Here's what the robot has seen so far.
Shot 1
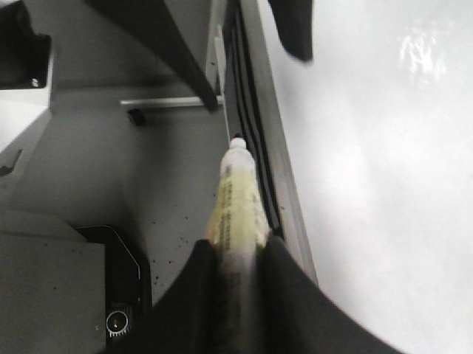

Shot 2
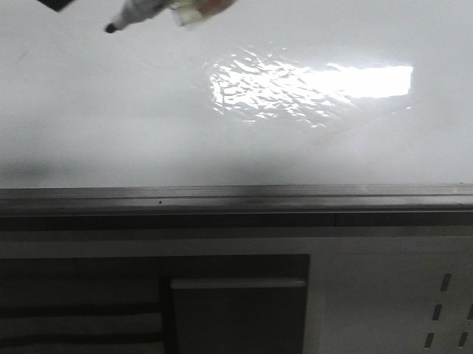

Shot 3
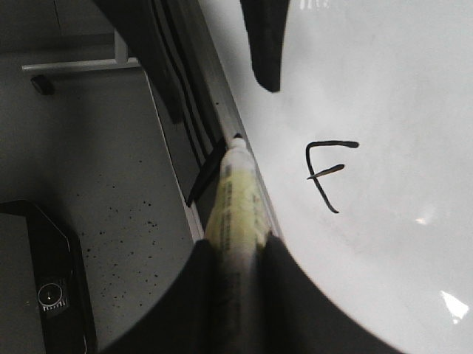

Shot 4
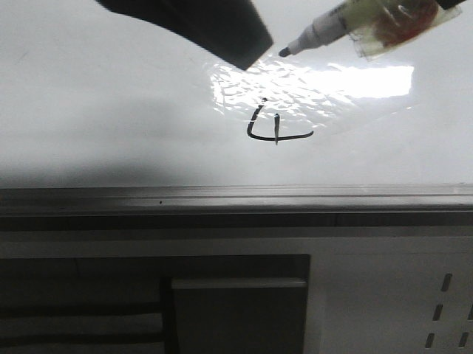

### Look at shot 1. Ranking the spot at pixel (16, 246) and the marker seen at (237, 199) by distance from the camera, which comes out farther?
the spot at pixel (16, 246)

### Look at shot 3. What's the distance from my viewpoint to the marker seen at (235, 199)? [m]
0.130 metres

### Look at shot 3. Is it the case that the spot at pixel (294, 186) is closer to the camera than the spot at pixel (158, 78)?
no

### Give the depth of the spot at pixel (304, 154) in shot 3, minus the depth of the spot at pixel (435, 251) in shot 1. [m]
0.054 metres

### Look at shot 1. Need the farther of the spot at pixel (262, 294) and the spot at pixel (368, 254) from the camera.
the spot at pixel (368, 254)

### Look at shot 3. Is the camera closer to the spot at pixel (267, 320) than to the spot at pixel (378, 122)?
yes

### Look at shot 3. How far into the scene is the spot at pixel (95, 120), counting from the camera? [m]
1.162 metres

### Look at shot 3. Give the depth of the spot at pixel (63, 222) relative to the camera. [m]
1.021 metres

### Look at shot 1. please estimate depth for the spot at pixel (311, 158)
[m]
0.302 metres

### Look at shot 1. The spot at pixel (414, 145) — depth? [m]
0.248 metres

